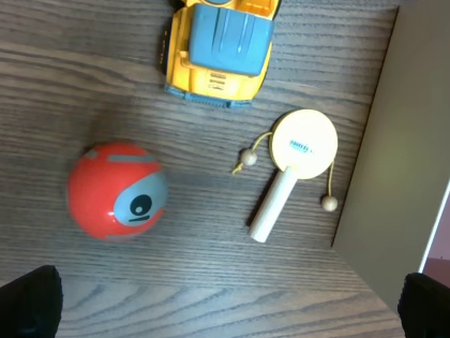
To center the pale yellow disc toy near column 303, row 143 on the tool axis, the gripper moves 51 millimetres to the right and 26 millimetres down.
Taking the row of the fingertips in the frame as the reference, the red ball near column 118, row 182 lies above it.
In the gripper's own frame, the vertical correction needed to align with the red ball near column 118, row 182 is 20 millimetres down.
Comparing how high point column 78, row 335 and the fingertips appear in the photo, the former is lower.
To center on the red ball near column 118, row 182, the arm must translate left.
